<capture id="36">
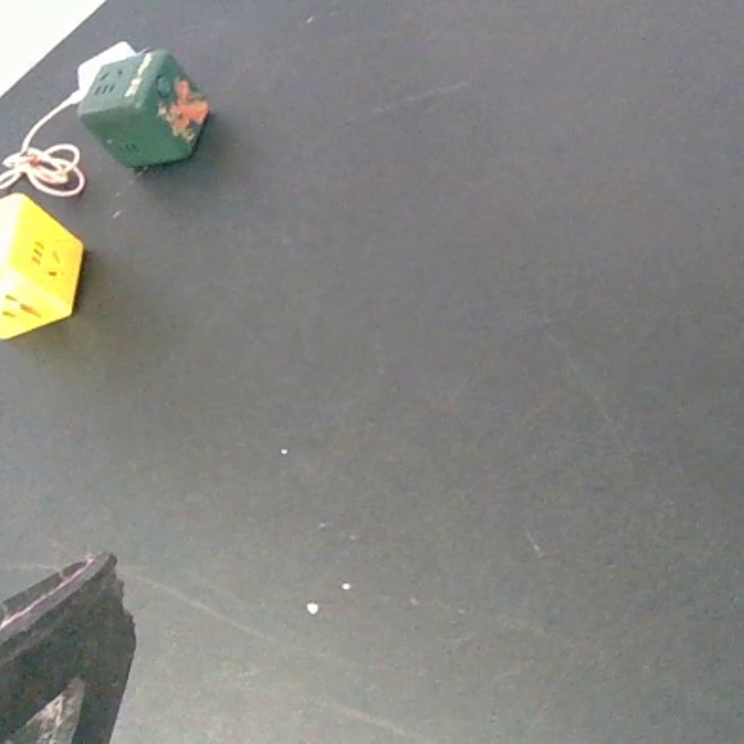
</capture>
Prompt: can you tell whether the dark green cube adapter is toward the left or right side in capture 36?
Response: Left

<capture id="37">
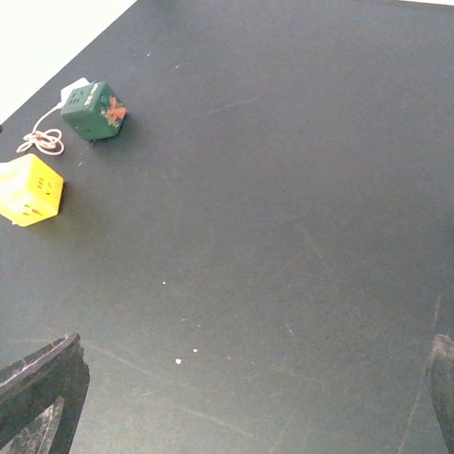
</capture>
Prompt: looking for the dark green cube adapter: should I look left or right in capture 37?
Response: Left

